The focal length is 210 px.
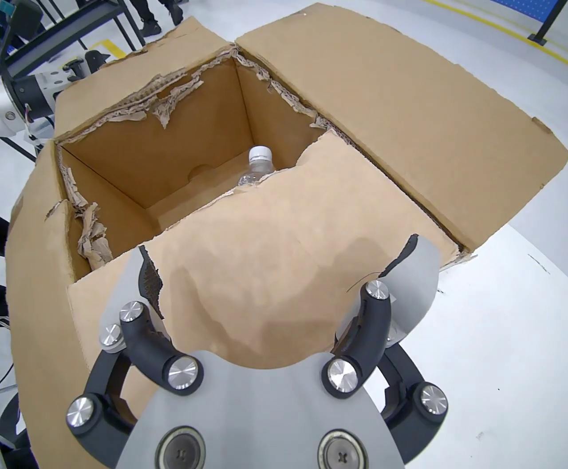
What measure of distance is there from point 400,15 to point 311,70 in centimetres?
236.0

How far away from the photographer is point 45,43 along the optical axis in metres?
0.839

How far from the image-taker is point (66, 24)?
861 mm

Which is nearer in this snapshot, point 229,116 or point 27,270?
point 27,270

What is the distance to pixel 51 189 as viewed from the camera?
7.60 inches

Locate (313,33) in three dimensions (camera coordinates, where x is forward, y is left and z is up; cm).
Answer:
(20.7, -4.6, 20.2)

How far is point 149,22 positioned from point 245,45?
2596mm

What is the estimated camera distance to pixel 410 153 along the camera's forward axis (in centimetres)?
14.1

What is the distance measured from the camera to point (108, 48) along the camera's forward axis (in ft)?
6.209

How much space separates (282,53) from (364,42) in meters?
0.080

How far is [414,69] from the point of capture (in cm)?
16.4

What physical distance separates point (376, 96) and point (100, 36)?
320.3 centimetres

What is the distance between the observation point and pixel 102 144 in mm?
249

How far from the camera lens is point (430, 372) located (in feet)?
2.026

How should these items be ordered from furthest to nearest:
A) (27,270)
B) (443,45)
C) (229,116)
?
(443,45) > (229,116) > (27,270)

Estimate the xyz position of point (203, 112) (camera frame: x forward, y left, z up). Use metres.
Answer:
(0.284, 0.089, 0.157)

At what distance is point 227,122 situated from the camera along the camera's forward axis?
31.3 cm

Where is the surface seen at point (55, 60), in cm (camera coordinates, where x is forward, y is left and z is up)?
(203.1, 222.1, 178.1)

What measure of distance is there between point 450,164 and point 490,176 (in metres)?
0.026

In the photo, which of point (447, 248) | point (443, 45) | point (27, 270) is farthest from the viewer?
point (443, 45)

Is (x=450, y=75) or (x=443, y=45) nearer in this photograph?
(x=450, y=75)

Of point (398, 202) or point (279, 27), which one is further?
point (279, 27)

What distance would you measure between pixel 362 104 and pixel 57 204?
0.891 feet
